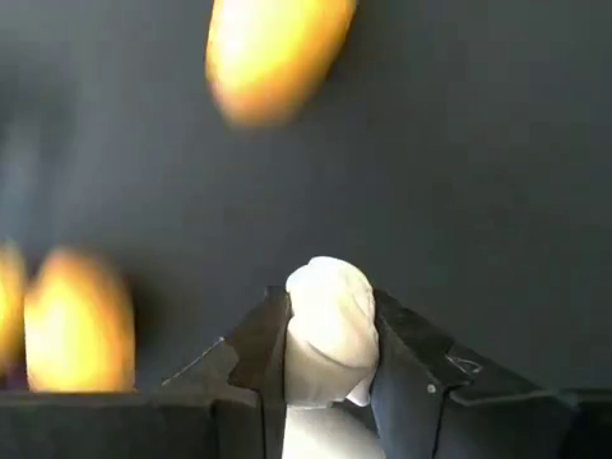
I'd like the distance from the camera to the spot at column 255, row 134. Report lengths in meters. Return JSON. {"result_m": 0.226}
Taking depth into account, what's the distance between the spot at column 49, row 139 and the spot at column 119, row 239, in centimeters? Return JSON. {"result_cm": 7.9}
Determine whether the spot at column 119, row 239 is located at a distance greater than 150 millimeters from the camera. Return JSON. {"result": true}
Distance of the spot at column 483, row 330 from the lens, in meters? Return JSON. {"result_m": 0.222}
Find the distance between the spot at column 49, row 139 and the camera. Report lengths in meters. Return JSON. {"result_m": 0.261}
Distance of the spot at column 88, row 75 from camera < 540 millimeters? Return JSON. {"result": true}
